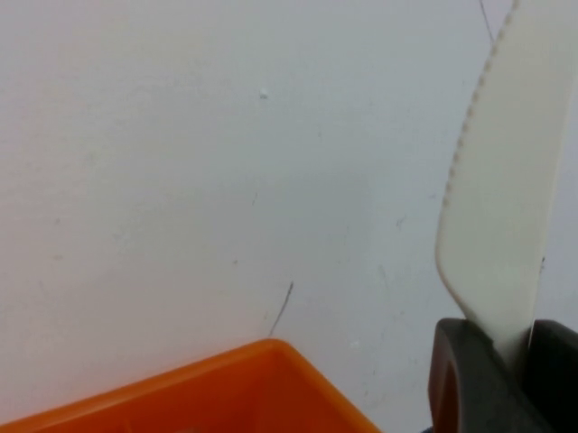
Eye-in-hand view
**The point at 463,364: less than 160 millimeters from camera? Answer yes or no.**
Yes

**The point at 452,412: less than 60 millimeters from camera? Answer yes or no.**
No

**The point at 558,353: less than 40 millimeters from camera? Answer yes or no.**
No

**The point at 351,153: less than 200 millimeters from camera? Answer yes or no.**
No

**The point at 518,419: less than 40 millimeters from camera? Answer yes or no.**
No

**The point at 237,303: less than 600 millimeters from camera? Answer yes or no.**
Yes

